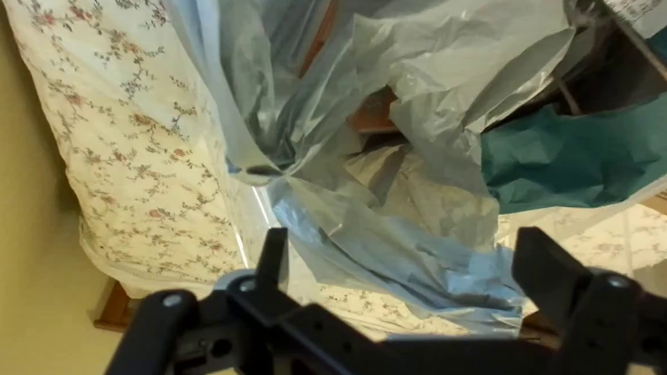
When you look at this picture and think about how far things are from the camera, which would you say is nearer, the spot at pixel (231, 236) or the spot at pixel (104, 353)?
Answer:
The spot at pixel (231, 236)
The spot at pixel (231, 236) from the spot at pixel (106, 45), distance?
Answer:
65.5 cm
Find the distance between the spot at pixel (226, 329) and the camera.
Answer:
11.1 cm
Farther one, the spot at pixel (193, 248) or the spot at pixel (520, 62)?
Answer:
The spot at pixel (193, 248)
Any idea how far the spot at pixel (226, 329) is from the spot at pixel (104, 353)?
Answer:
198.5 cm
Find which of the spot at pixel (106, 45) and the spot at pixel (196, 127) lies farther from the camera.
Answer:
The spot at pixel (196, 127)
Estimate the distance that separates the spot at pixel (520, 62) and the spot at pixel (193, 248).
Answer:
115.6 cm
